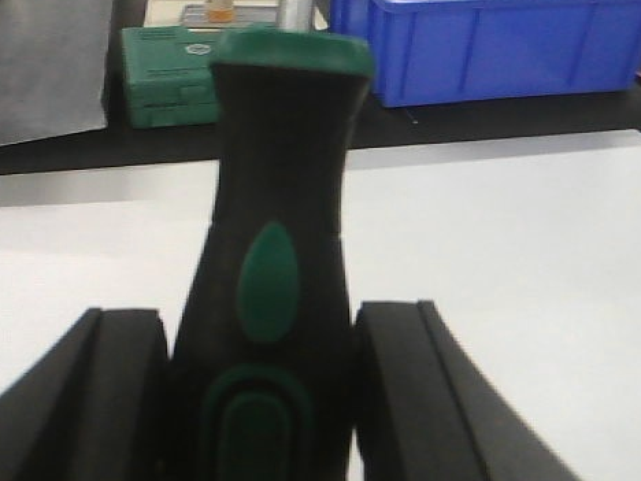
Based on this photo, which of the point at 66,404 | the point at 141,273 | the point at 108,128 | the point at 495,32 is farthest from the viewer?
the point at 495,32

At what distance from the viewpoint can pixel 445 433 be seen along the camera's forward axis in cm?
8.3

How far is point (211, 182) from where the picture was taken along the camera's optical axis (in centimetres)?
89.0

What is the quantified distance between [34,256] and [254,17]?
32.85 inches

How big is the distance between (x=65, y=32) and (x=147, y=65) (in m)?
0.34

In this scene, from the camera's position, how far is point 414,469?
0.08m

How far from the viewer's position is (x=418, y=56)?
1.02 metres

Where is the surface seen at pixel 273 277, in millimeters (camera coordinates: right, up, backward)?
(-7, -5, -97)

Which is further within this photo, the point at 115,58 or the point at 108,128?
the point at 115,58

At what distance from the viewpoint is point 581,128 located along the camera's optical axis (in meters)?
1.11

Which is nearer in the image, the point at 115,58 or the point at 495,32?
the point at 495,32

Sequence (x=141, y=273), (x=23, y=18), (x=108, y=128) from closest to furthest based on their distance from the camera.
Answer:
(x=141, y=273) < (x=108, y=128) < (x=23, y=18)

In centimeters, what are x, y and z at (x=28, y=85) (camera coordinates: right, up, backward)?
(-44.6, 23.5, -98.9)

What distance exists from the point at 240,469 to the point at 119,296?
25.50 inches

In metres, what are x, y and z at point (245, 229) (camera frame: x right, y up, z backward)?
(-0.011, 0.002, -0.099)

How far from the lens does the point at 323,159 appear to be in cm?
10.1

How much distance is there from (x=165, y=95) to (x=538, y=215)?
52.8cm

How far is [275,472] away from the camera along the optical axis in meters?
0.10

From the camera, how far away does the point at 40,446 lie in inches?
2.99

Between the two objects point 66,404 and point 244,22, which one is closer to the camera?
point 66,404

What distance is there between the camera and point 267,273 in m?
0.10

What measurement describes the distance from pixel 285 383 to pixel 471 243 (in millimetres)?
766

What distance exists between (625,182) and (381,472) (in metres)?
1.00
